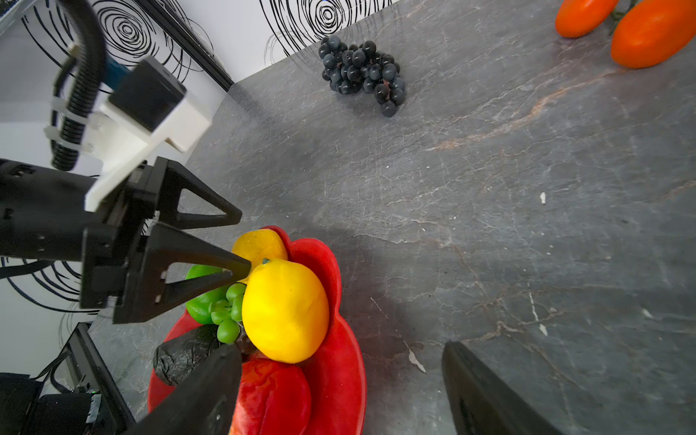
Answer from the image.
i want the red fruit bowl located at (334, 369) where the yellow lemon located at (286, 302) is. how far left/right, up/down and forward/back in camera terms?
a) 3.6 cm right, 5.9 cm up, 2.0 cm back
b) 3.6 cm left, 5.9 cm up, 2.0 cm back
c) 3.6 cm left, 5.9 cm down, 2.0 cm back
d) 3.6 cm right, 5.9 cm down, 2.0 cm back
b)

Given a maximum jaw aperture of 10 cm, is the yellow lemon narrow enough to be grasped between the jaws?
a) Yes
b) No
a)

